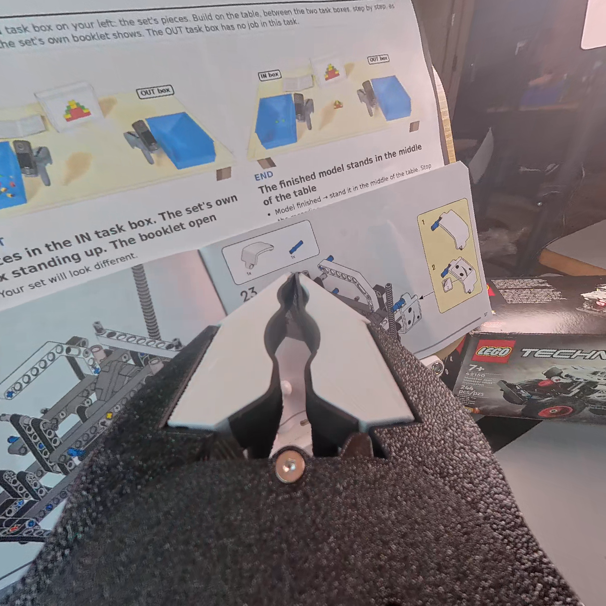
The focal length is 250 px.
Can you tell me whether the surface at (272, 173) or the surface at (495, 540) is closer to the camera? The surface at (495, 540).
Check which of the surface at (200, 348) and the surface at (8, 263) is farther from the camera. The surface at (8, 263).
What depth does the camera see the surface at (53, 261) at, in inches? 4.5 inches.
